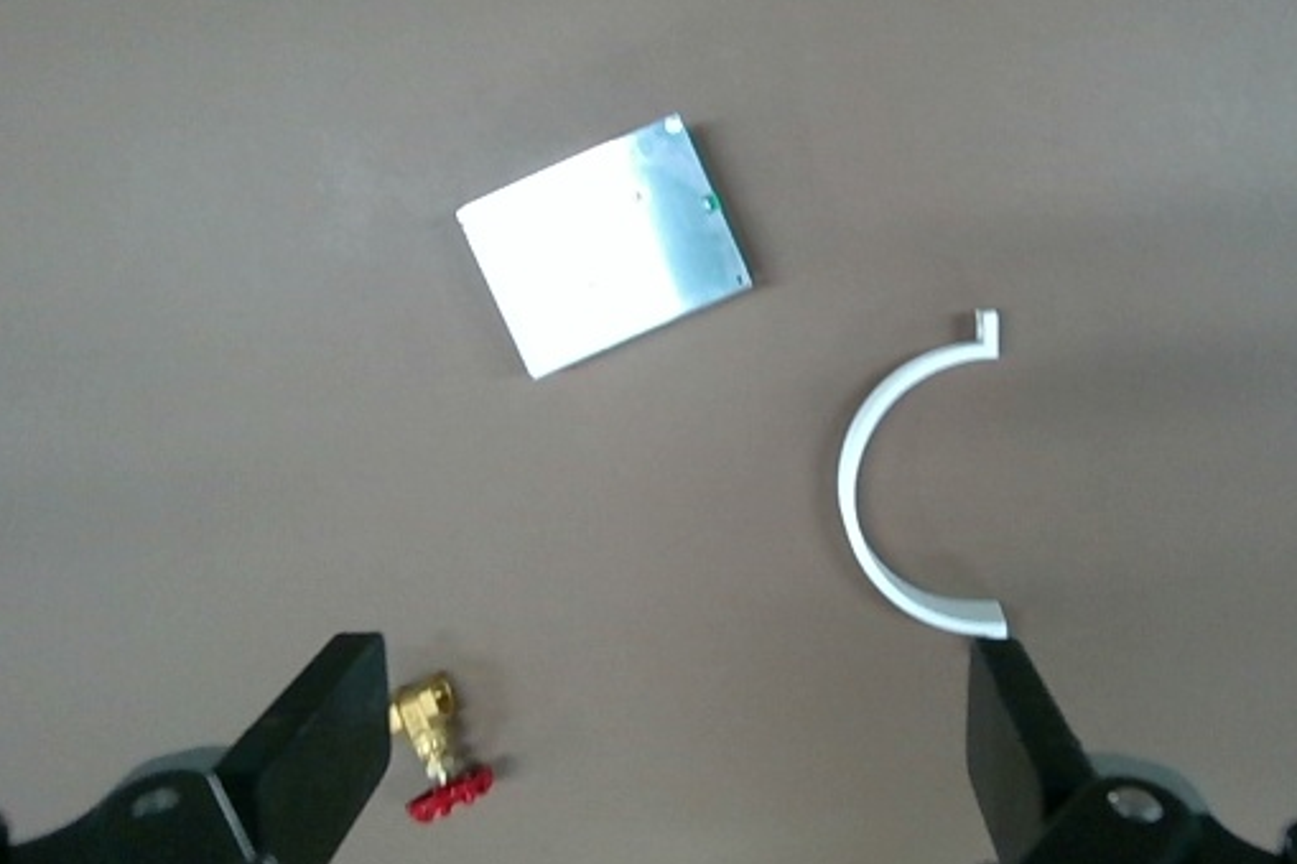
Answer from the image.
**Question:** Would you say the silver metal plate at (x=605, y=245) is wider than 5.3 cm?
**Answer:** Yes.

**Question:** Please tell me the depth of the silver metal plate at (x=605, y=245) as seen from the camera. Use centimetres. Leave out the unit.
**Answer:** 52.6

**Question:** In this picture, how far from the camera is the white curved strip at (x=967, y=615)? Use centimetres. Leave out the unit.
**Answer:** 56.5

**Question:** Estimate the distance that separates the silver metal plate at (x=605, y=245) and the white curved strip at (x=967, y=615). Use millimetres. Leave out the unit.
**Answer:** 293

